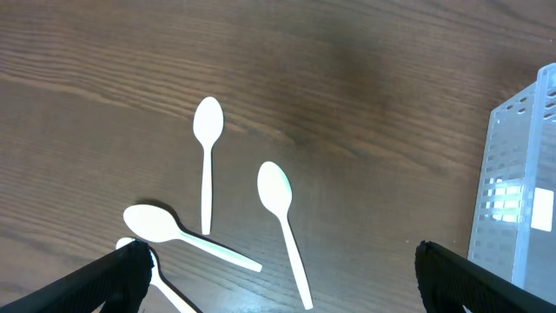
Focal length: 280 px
1. farther from camera: the spot at x=220, y=260 or the spot at x=35, y=47?
spot at x=35, y=47
2. Need depth of the spot at x=361, y=276 from the camera. [cm] Digits only.
31.0
3. Tell me the distance between the camera and the spot at x=434, y=137. [cm] Digits only.
33.5
4. How far away does the spot at x=164, y=235 sit from the point where this was shot? [cm] Digits only.
32.7
5. Estimate the real-world distance between the spot at x=390, y=189 and the spot at x=35, y=47. [cm] Digits only.
50.9
6. Are the camera and the spot at x=390, y=189 more than 73 centimetres apart?
No
